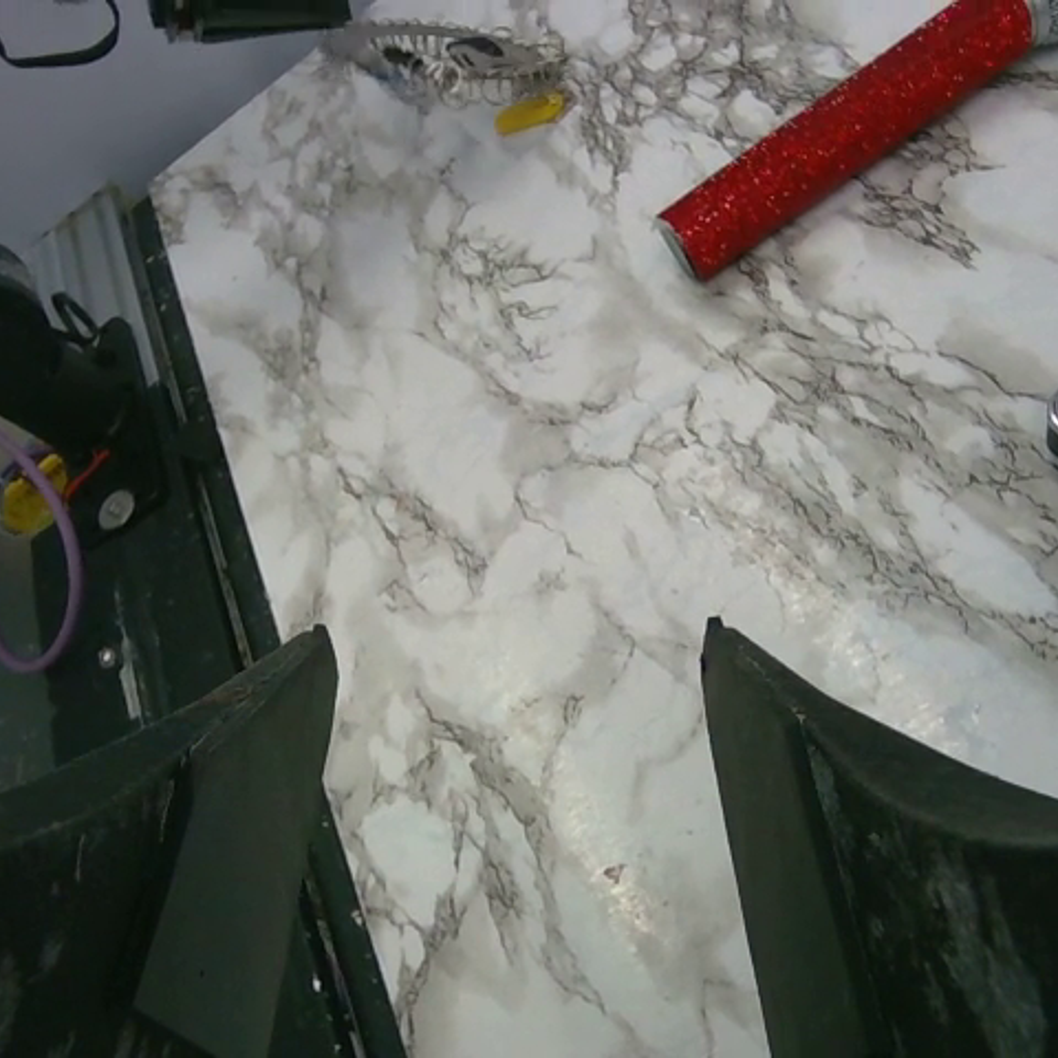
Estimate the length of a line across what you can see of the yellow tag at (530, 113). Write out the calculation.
Physical size ~ 4.6 cm
Endpoints: (497, 124), (564, 103)
Apparent size = sqrt((564 - 497)**2 + (124 - 103)**2) = 70 px
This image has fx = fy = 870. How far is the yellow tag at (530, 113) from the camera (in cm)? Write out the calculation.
Depth = focal length * physical size / apparent size = 870 * 4.6 / 70 = 57.2 cm
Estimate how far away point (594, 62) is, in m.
0.55
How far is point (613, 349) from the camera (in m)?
0.44
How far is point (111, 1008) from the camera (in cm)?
7.4
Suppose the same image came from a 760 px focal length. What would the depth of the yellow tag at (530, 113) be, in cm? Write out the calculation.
Depth = focal length * physical size / apparent size = 760 * 4.6 / 70 = 49.9 cm
